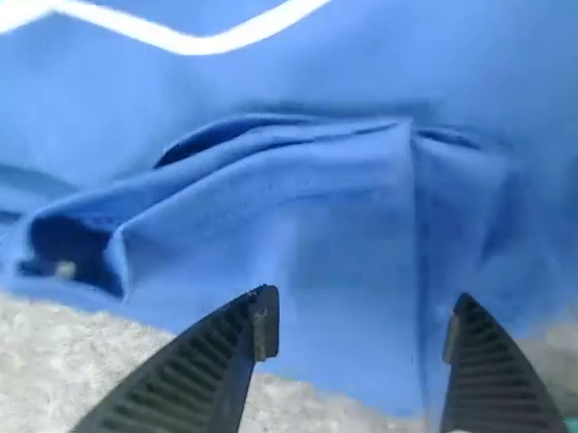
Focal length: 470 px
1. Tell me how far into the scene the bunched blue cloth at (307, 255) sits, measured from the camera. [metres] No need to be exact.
Depth: 0.15 metres.
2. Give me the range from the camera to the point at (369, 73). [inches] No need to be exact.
It's about 5 inches away.
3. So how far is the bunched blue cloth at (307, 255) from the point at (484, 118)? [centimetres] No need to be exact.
About 7 centimetres.
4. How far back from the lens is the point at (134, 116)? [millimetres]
Maybe 141 millimetres.
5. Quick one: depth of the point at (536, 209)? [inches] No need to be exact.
I'd estimate 6 inches.
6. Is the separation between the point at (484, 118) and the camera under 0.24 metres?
Yep.
